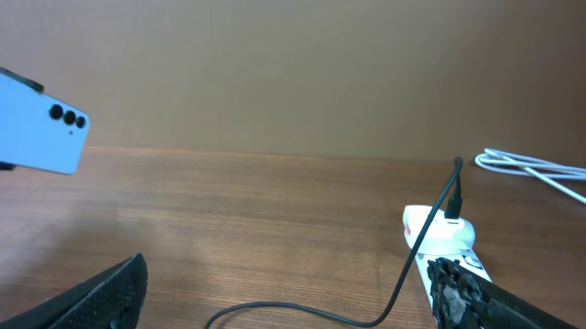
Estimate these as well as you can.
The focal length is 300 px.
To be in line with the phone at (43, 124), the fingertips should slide 23.2 centimeters to the left.
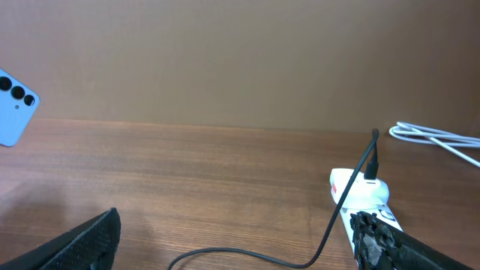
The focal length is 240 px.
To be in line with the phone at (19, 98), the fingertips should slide 24.6 centimeters to the left.
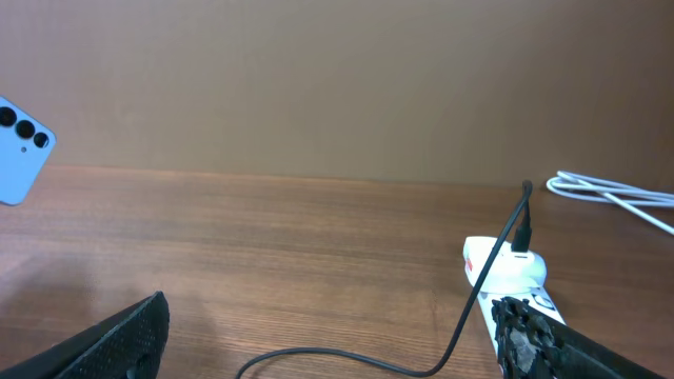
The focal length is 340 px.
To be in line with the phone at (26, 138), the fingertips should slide 24.5 centimeters to the left.
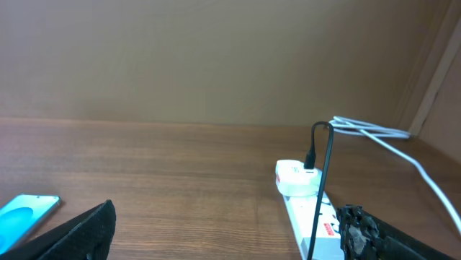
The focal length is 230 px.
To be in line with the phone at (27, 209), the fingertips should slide 28.0 centimeters to the left.
